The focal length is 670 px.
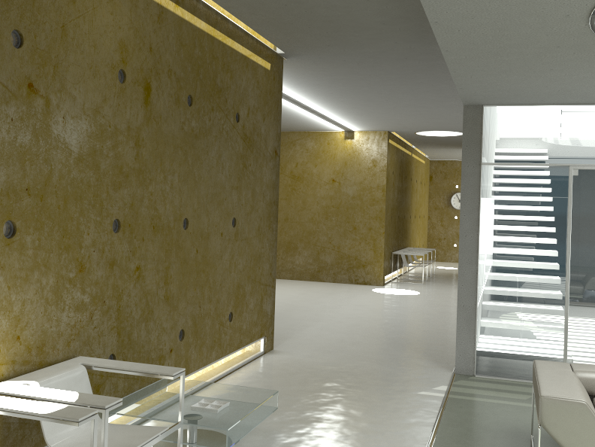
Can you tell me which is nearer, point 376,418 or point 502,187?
point 376,418

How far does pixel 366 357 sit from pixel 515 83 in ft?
11.1

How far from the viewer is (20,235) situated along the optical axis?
3578 millimetres

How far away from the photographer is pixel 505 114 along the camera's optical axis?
21.6 ft

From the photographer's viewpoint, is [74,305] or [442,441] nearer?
[74,305]

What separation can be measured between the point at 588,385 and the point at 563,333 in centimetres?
203

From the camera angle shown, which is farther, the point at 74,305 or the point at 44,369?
the point at 74,305

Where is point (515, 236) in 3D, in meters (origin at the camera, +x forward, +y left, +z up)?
(6.56, -2.15, -0.13)

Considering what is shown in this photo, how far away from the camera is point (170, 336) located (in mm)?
5250

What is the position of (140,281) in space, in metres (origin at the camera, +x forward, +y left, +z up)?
(4.78, 1.12, -0.41)

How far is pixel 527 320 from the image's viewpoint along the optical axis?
654cm

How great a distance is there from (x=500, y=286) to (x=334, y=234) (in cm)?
797

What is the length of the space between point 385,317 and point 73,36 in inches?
281

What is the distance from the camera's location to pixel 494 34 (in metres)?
4.00

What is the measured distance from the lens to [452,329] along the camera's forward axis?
9.24m

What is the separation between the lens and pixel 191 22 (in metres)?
5.33

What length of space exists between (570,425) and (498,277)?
2.85 m

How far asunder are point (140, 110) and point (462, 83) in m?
2.66

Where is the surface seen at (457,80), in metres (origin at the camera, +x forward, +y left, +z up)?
(5.45, -1.32, 1.17)

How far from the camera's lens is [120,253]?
178 inches

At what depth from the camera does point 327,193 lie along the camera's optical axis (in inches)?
572

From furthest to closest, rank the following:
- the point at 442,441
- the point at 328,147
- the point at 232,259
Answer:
1. the point at 328,147
2. the point at 232,259
3. the point at 442,441

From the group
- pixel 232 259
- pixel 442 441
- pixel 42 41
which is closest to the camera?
pixel 42 41
